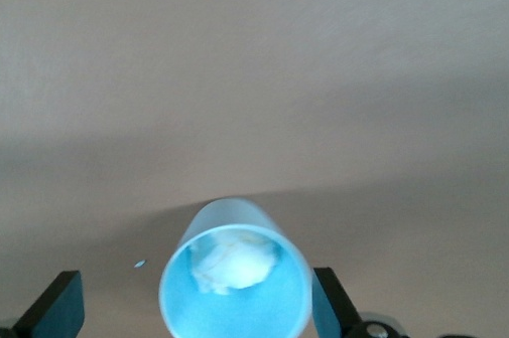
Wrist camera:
fingertip-to-sky-blue plastic cup seen at x=241, y=327 distance: 10.7 centimetres.
